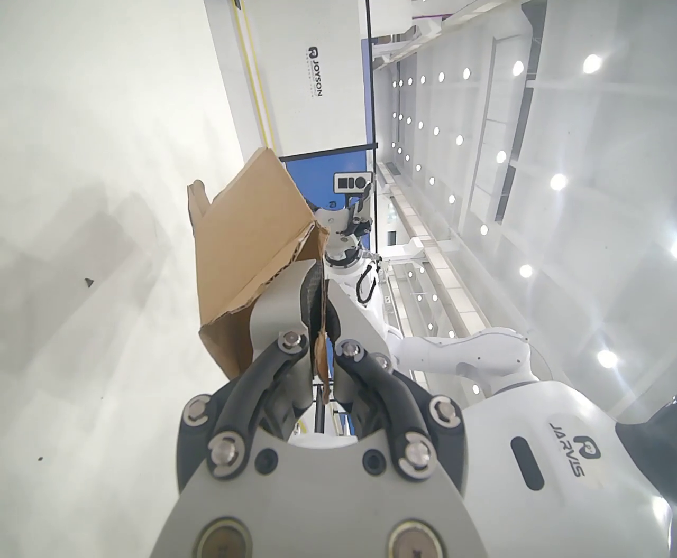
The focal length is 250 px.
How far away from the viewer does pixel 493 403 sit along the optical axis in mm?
419

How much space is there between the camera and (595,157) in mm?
3025

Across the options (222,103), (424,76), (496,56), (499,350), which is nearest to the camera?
(222,103)

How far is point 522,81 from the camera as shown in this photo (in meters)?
3.80

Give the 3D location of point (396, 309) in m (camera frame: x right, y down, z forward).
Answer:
(1.877, 0.670, 6.512)

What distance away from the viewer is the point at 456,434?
0.211 feet

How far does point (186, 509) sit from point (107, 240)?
0.823 feet

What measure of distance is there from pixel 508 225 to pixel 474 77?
302.0 centimetres

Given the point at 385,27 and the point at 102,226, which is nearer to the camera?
the point at 102,226

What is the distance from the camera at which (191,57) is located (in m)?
0.36

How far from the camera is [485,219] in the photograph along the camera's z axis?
5081mm

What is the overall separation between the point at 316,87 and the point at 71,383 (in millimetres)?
2999

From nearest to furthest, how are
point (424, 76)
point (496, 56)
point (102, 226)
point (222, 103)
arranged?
point (102, 226) < point (222, 103) < point (496, 56) < point (424, 76)

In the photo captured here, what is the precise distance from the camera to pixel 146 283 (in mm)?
261

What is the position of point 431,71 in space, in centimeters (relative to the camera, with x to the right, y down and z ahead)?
(263.5, -517.7, 585.1)

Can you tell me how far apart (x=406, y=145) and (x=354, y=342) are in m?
8.62

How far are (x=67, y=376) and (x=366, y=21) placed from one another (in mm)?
3222

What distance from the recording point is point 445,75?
548.8 cm

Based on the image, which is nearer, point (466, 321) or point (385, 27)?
point (385, 27)

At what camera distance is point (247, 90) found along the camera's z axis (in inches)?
88.92

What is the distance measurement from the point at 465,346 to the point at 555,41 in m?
5.35

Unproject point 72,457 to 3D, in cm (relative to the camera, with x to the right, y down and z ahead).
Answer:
(-18.4, 12.8, 16.7)

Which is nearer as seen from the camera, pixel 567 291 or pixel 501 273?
pixel 567 291
